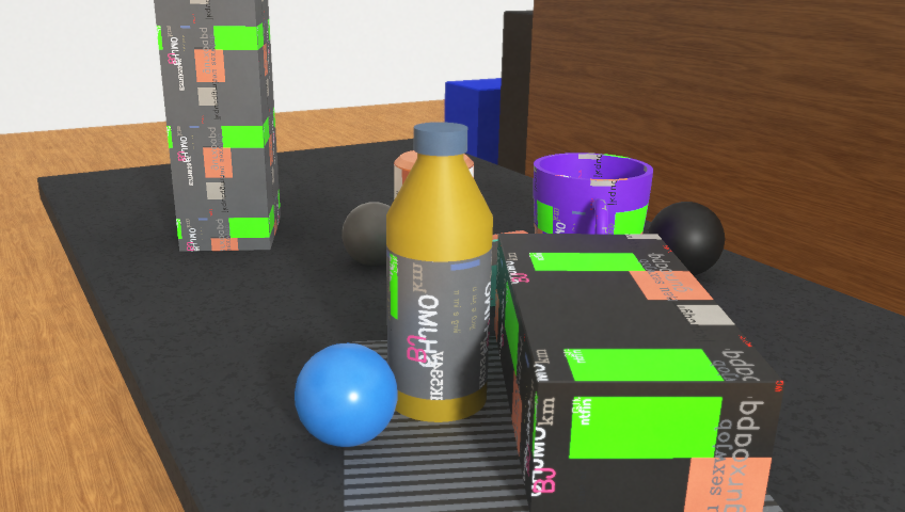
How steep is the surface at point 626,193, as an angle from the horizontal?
88 deg
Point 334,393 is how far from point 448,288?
8 cm
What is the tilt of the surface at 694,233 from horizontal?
63 deg
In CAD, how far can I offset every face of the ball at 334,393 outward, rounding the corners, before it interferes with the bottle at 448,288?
1 cm
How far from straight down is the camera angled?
70 deg
